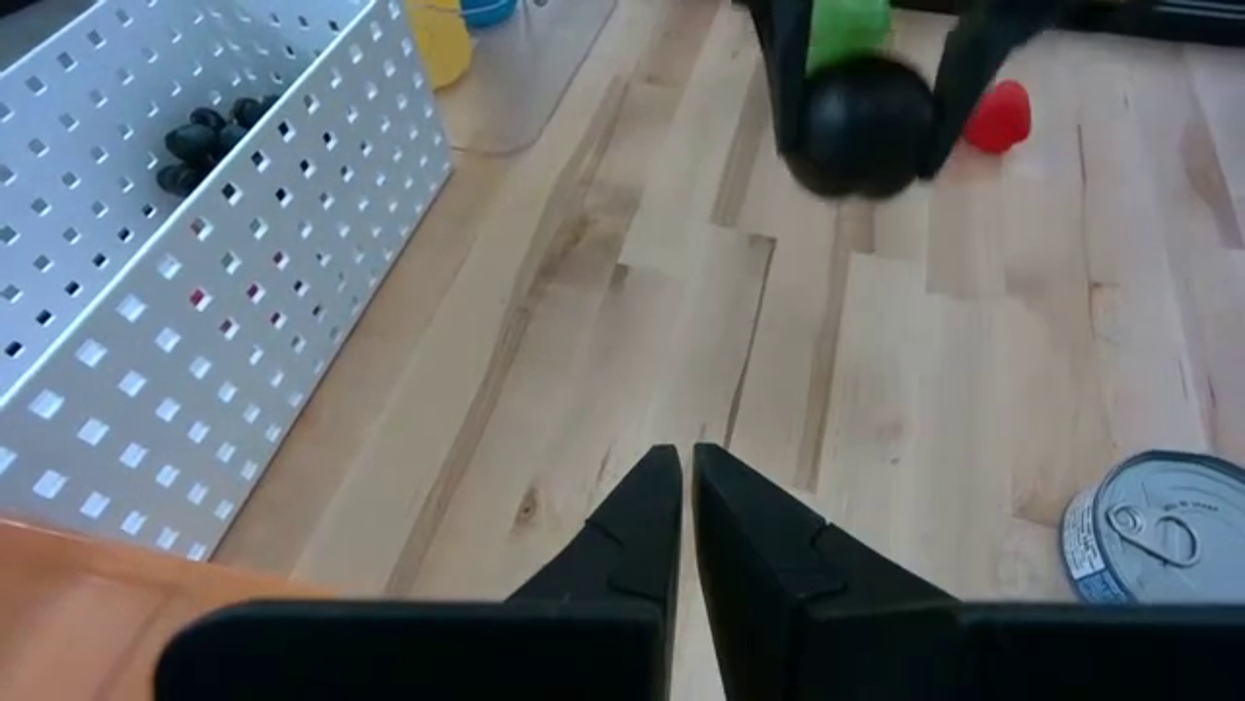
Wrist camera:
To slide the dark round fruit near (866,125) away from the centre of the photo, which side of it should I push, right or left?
left

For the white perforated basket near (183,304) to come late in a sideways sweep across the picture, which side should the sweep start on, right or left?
right

